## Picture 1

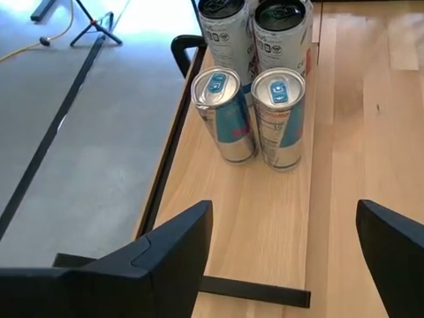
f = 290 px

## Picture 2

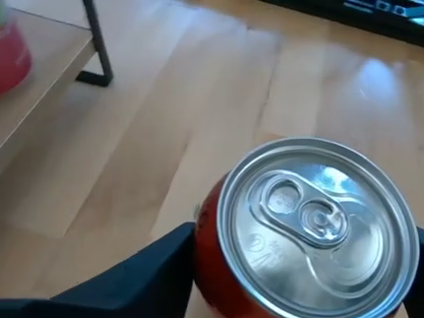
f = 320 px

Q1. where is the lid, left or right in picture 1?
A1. Right.

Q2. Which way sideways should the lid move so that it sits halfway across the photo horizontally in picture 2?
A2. Left.

